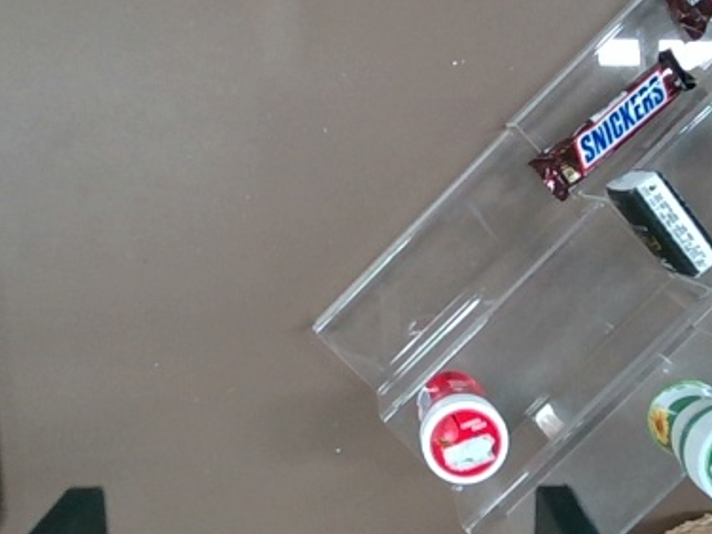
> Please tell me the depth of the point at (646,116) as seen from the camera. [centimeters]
52.1 centimeters.
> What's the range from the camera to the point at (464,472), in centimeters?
42.6 centimeters.
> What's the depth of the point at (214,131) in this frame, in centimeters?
61.2 centimeters.
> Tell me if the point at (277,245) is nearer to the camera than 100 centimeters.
Yes.
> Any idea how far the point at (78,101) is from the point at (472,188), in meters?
0.328 meters.
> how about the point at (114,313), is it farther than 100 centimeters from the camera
No.
